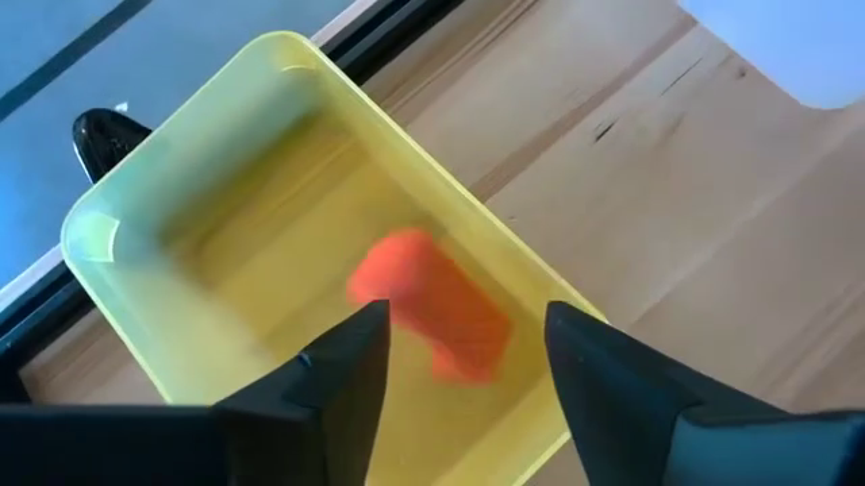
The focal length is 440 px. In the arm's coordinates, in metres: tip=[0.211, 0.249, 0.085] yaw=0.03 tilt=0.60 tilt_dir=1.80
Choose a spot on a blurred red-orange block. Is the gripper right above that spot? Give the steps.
Blurred red-orange block: at (433, 304)
Spot straight below the gripper: (487, 336)
Offset right in the picture ≈ -0.023 m
Offset up in the picture ≈ 0.014 m
Picture right, in the arm's axes = (cos(yaw), sin(yaw)) = (cos(0.03), sin(0.03)) = (1.000, 0.030)
Picture up, in the arm's axes = (-sin(yaw), cos(yaw)) = (-0.030, 1.000)
Move = offset right * picture right + offset up * picture up = -0.023 * (1.000, 0.030) + 0.014 * (-0.030, 1.000) = (-0.023, 0.013) m
Goal = tip + move = (0.211, 0.249) + (-0.023, 0.013) = (0.188, 0.262) m
Length of the move = sqrt((-0.023)^2 + 0.013^2) = 0.026 m
Lined up (within 0.02 m)? 0.026 >= 0.02, so no
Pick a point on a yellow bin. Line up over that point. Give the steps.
Yellow bin: at (95, 230)
Spot straight below the gripper: (487, 336)
Offset right in the picture ≈ -0.159 m
Offset up in the picture ≈ 0.044 m
Picture right, in the arm's axes = (cos(yaw), sin(yaw)) = (cos(0.03), sin(0.03)) = (1.000, 0.030)
Picture up, in the arm's axes = (-sin(yaw), cos(yaw)) = (-0.030, 1.000)
Move = offset right * picture right + offset up * picture up = -0.159 * (1.000, 0.030) + 0.044 * (-0.030, 1.000) = (-0.160, 0.039) m
Goal = tip + move = (0.211, 0.249) + (-0.160, 0.039) = (0.051, 0.288) m
Length of the move = sqrt((-0.160)^2 + 0.039^2) = 0.165 m
Lined up to begin with (within 0.02 m)? 0.165 >= 0.02, so no
